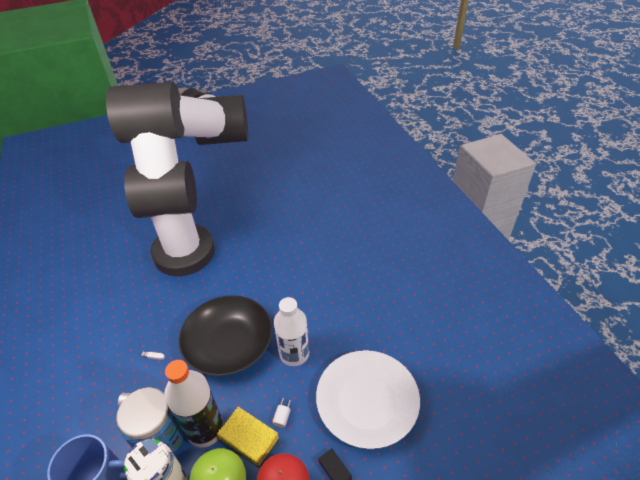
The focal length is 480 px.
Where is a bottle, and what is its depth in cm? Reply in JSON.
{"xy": [291, 333], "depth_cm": 82.3}
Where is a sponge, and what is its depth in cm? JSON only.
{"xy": [248, 436], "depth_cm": 78.5}
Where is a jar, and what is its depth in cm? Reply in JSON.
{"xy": [148, 419], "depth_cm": 73.2}
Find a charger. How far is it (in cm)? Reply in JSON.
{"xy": [281, 415], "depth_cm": 81.8}
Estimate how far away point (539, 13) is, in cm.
378.7
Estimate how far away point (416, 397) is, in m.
0.827
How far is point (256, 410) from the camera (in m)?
0.843
